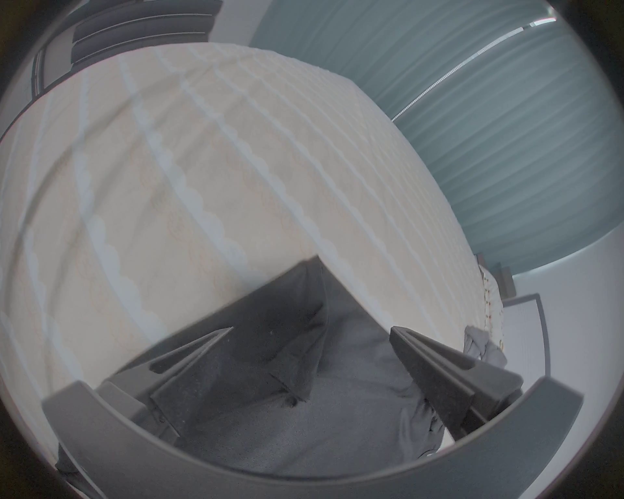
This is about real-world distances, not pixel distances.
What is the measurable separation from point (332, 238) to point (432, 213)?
468 mm

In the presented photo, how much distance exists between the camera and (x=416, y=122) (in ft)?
2.780

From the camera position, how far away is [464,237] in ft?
2.567

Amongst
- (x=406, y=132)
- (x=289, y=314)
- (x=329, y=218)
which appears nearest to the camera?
(x=289, y=314)

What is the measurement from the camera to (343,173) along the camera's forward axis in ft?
0.770

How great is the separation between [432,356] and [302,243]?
0.127 meters

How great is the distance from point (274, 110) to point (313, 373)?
325mm

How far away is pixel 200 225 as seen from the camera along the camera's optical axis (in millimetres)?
111

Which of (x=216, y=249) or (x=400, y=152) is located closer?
(x=216, y=249)

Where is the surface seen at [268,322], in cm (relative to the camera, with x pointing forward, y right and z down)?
(11.4, -3.0, 5.3)

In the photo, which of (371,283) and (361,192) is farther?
(361,192)

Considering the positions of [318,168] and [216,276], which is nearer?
[216,276]

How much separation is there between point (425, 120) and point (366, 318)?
1329 mm

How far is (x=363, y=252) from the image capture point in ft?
0.648

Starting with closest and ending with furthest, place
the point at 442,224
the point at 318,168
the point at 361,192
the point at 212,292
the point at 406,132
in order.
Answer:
the point at 212,292 < the point at 318,168 < the point at 361,192 < the point at 442,224 < the point at 406,132

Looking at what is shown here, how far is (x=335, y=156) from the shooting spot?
24.2cm

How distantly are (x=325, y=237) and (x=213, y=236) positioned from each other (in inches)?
4.16

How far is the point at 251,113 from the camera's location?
6.99 inches

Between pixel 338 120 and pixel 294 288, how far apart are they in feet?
1.205

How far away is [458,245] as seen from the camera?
591mm

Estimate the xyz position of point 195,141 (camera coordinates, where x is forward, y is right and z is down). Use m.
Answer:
(0.126, -0.113, -0.105)

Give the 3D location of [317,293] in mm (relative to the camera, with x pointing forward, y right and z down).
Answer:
(141, 5, 38)

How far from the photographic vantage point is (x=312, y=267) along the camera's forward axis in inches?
5.85
